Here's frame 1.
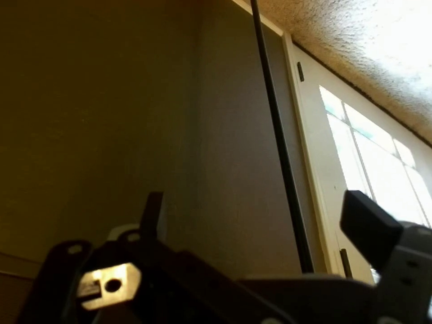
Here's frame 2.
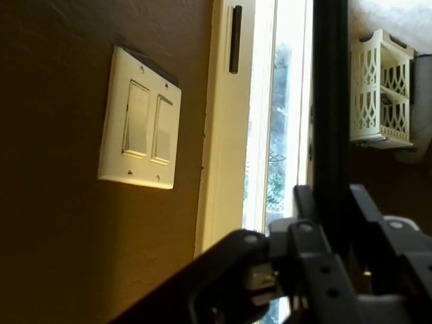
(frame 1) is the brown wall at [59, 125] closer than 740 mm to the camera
Yes

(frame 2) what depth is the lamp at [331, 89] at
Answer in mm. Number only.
145

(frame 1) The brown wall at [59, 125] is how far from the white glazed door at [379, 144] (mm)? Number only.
1248

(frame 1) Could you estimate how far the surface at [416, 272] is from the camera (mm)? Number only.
93

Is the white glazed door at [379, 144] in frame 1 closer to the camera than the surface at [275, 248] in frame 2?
No

